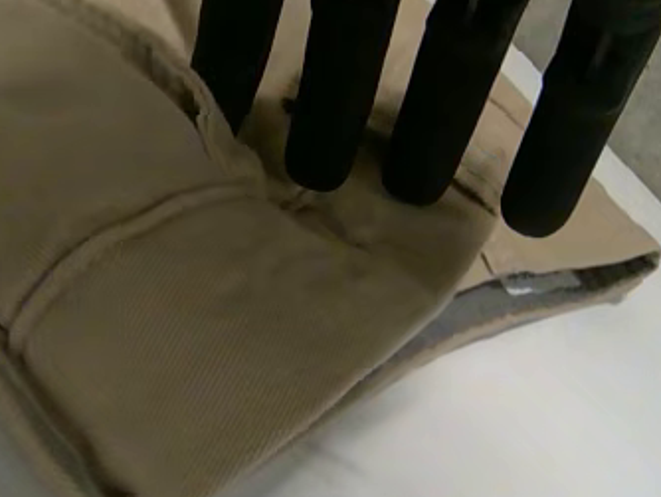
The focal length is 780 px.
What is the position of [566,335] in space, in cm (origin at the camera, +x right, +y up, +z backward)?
(9.1, -3.4, -31.2)

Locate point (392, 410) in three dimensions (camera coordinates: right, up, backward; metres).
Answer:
(0.016, -0.043, -0.207)

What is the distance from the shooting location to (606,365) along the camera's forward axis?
1.042 ft

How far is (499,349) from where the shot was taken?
0.267 metres

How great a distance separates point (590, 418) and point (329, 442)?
0.127 m

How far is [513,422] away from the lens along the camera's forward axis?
239 mm

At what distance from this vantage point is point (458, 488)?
20.2 centimetres

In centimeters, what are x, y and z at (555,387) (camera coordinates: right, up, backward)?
(7.6, -4.8, -27.3)

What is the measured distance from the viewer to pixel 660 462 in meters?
0.289

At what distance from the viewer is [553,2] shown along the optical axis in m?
0.652

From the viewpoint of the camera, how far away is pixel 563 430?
0.256 m

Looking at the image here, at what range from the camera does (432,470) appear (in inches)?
7.89

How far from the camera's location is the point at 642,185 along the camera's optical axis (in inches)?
24.36

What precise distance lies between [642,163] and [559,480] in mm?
442
